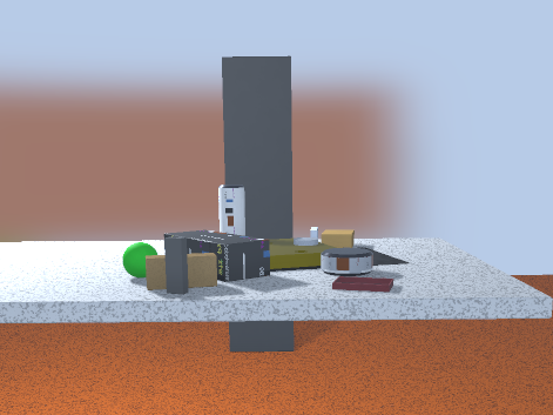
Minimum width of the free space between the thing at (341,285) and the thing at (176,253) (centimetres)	20
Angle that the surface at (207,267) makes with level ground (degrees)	90
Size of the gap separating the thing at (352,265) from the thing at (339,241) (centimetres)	22
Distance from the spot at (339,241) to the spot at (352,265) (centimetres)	31
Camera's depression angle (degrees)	4
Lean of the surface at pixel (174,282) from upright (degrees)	0
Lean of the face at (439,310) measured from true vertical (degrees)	0
